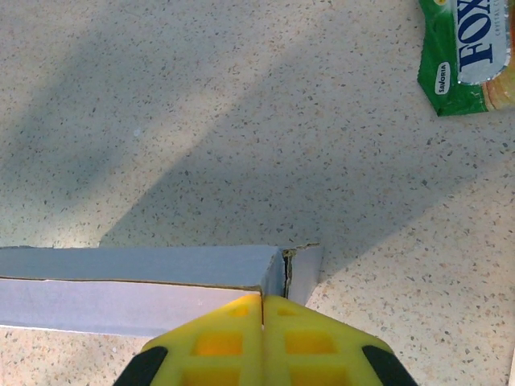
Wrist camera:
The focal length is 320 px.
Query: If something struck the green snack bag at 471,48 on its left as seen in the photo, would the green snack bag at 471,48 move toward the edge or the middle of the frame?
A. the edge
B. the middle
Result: A
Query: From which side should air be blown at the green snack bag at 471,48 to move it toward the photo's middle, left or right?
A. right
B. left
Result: A
